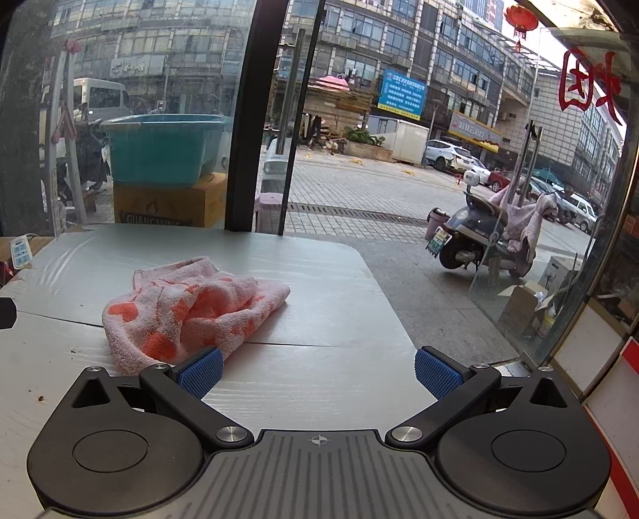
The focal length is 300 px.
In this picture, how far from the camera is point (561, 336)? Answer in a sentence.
In camera coordinates, point (561, 336) has a depth of 128.5 centimeters.
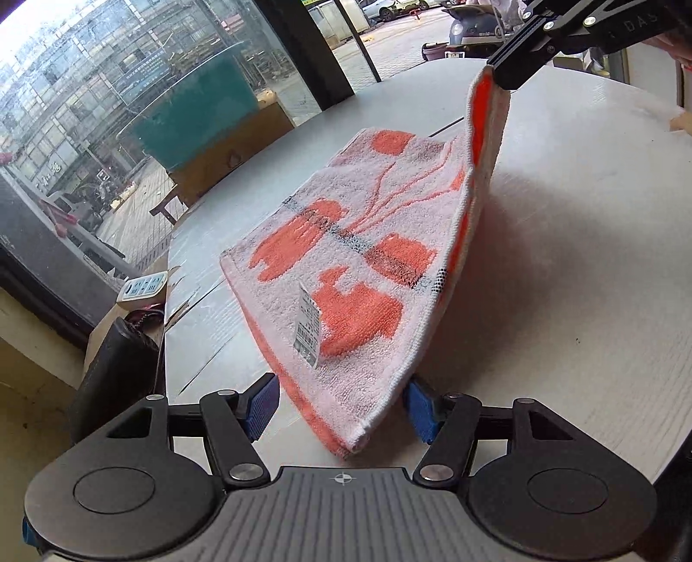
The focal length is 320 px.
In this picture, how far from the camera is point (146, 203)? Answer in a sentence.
In camera coordinates, point (146, 203) has a depth of 56.0 centimeters.
